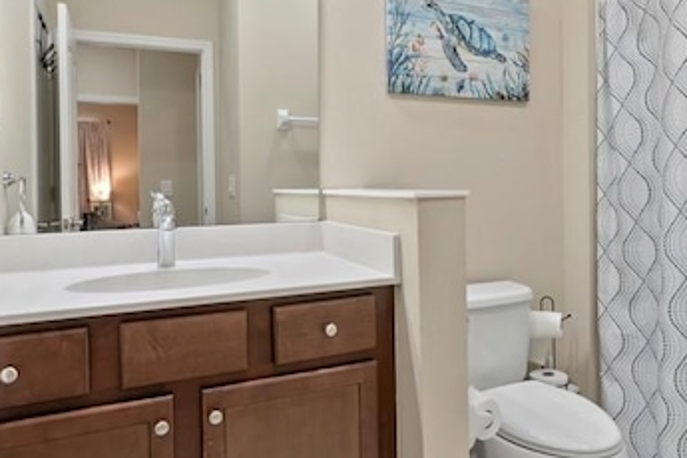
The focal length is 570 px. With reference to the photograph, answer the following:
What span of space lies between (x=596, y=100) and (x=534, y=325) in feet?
2.89

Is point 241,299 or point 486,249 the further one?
point 486,249

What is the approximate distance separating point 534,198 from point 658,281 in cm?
53

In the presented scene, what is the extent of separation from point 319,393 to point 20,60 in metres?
1.18

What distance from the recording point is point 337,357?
137 cm

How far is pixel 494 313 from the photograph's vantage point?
186 cm

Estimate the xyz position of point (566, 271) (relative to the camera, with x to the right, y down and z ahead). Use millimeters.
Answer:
(898, 168, 2231)

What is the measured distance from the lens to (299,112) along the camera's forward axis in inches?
71.4

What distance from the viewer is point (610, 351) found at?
208 cm

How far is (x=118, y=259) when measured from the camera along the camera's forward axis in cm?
171

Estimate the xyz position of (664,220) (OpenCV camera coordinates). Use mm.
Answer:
(1095, -30, 1847)

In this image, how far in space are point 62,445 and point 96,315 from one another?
0.78ft

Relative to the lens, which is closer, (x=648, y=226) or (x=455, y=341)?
(x=455, y=341)

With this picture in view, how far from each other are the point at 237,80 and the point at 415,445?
3.77 ft

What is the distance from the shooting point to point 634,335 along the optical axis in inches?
78.7

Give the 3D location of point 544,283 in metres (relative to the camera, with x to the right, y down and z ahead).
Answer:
(0.80, 0.21, 2.20)

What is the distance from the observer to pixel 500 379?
1897 millimetres

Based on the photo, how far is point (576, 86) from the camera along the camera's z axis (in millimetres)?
2108

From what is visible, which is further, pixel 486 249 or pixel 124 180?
pixel 486 249

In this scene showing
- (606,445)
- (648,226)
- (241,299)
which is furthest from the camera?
(648,226)

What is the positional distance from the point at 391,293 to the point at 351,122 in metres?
0.69

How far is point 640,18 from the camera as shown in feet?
6.11

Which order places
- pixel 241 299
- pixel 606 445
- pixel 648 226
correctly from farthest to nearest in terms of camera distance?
pixel 648 226, pixel 606 445, pixel 241 299
